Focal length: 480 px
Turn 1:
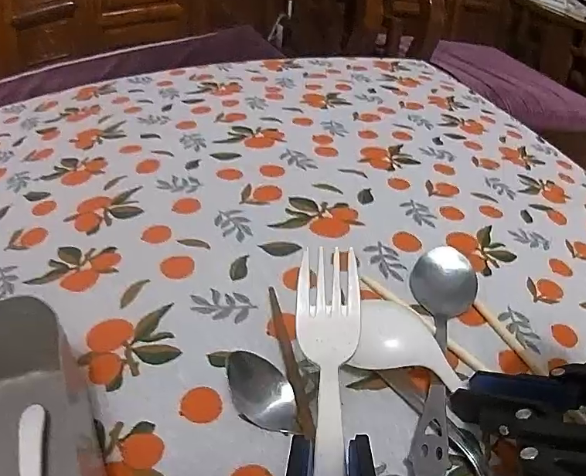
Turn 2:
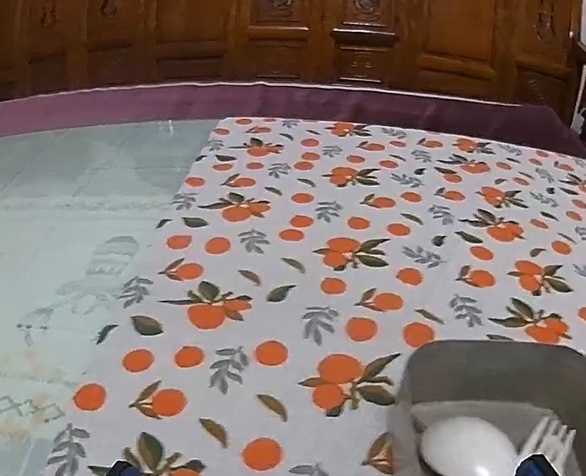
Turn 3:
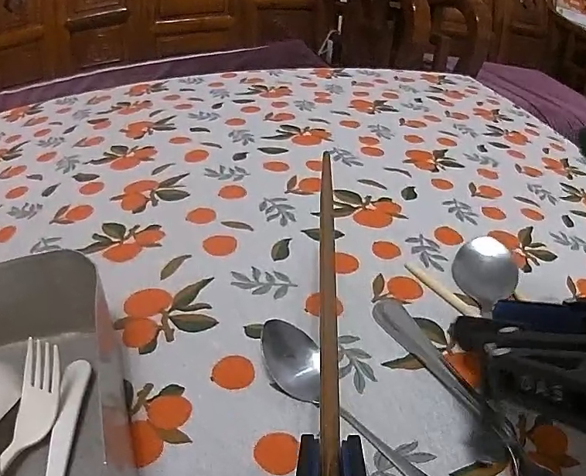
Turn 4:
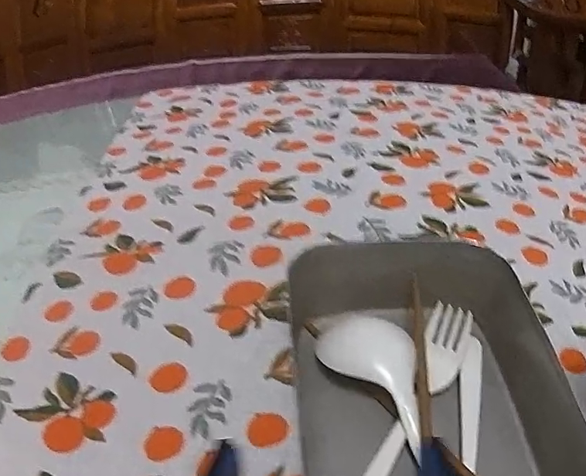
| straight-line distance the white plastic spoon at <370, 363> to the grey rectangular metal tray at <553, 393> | 3.6 inches |
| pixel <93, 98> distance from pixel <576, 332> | 41.9 inches |
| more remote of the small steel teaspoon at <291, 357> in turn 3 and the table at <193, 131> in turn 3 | the table |
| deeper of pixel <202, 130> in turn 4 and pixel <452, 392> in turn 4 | pixel <202, 130> in turn 4 |
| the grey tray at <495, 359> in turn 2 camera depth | 9.6 inches |
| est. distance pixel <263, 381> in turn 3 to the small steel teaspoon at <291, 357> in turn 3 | 0.8 inches |
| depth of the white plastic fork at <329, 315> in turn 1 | 6.8 inches |
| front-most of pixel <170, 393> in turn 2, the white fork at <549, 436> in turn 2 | the white fork at <549, 436> in turn 2 |
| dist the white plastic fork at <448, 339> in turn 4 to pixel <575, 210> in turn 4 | 9.7 inches |
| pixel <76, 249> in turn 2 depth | 16.1 inches |
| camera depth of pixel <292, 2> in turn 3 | 46.7 inches |
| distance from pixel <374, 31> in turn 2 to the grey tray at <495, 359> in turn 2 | 43.9 inches |
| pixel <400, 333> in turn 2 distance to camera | 12.5 inches |
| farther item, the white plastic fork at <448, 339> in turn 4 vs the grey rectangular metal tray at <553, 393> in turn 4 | the white plastic fork |
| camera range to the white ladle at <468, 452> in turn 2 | 8.3 inches |
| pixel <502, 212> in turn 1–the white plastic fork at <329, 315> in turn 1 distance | 10.5 inches |
